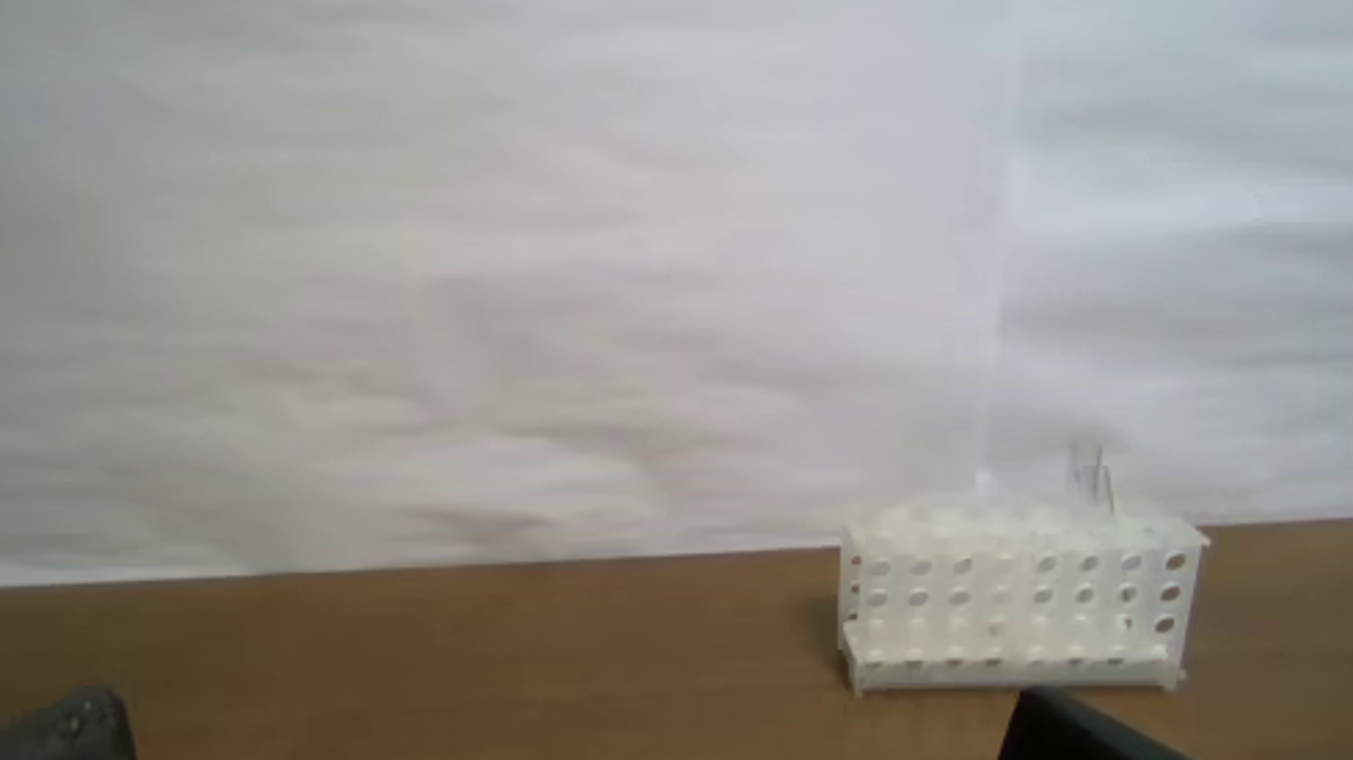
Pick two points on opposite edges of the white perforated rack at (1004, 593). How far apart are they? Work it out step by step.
True size ≈ 18.4 cm
Edge pixels: (841, 587), (1193, 581)
Apparent size = √((1193 − 841)² + (587 − 581)²) = 352 px
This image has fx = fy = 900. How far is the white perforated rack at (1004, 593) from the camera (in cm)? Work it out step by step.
Distance from the camera = focal length × true size ÷ apparent size = 900 × 18.4 ÷ 352 = 47.0 cm
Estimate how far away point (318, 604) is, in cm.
64.8
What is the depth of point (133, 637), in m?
0.620
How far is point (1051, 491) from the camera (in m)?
0.668
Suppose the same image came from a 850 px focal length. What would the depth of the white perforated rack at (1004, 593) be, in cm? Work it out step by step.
Distance from the camera = focal length × true size ÷ apparent size = 850 × 18.4 ÷ 352 = 44.4 cm
